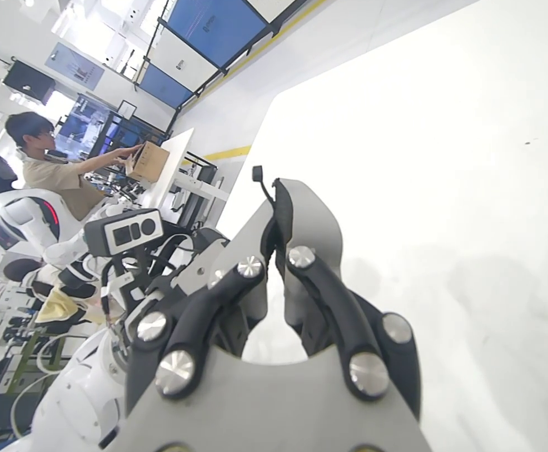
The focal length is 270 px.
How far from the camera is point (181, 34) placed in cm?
309.2

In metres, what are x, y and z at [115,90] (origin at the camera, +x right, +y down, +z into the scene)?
(-2.863, -2.489, 4.386)

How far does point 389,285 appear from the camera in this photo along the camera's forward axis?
279 mm

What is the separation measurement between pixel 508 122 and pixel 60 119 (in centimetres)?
583.6

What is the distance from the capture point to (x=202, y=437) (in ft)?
0.176

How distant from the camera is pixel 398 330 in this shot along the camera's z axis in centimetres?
7.1

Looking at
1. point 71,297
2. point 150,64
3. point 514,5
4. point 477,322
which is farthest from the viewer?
point 150,64

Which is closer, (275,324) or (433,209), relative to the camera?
(433,209)

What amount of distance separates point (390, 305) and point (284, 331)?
0.159 meters

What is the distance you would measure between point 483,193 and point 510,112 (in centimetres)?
8.9

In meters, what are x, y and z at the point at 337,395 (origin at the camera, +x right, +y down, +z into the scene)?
(0.014, 0.037, 0.058)

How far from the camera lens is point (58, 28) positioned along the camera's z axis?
3.954 meters

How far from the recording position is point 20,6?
137.59 inches

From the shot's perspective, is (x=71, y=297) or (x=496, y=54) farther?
(x=71, y=297)

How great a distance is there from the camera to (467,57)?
0.284m

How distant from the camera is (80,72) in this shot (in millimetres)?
4101

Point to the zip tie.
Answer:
(258, 174)

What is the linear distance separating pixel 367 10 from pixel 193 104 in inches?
136.46
